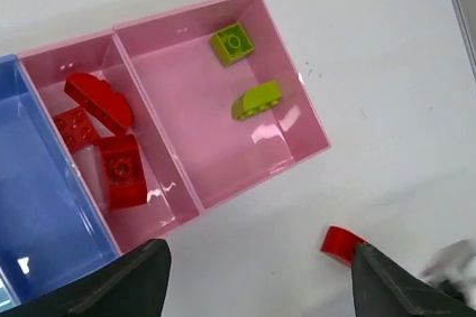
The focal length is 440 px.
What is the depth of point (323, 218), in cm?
50.6
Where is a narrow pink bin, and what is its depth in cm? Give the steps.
Pixel: (226, 154)
Opposite edges: (186, 8), (263, 180)
Apparent size = √((263 - 186)² + (180 - 8)²) = 188 px
Real size ≈ 18.3 cm
Depth = focal length · real size / apparent size = 440 · 18.3 / 188 = 42.8 cm
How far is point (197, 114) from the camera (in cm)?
44.5
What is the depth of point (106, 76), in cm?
40.2
